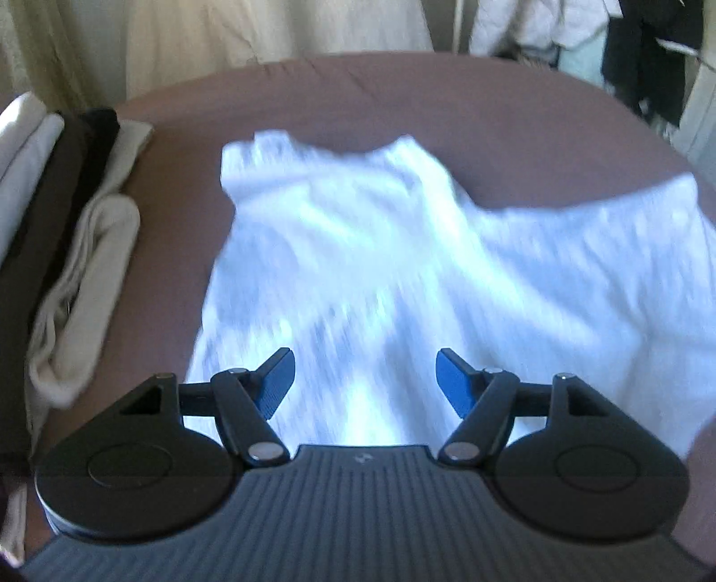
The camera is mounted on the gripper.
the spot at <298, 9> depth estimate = 0.580 m
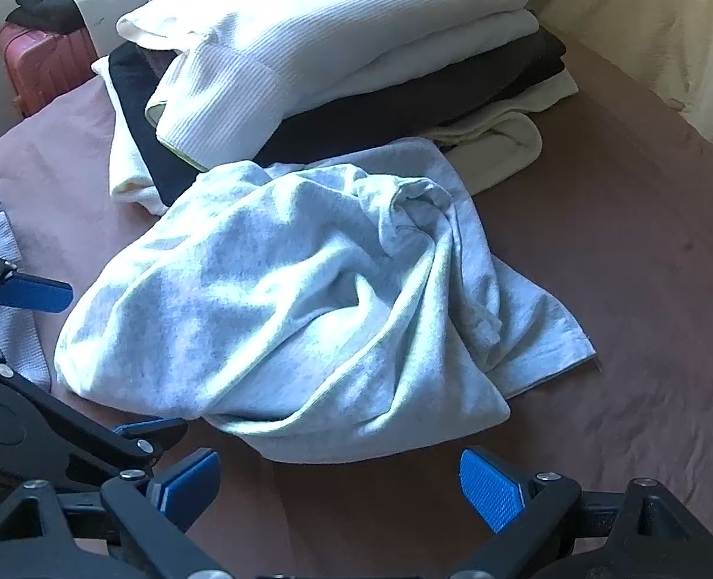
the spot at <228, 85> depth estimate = 0.251 m
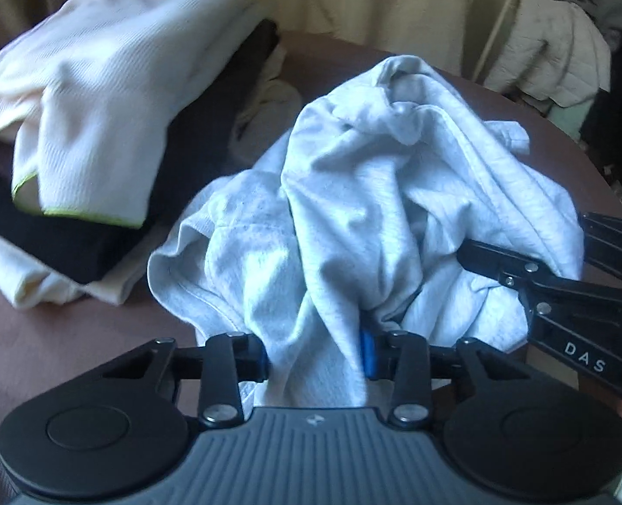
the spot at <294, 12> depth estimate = 0.792 m
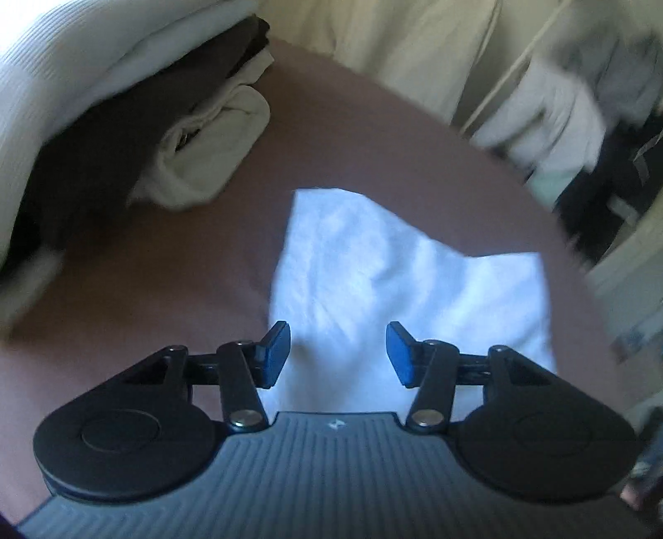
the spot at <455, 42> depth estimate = 0.712 m
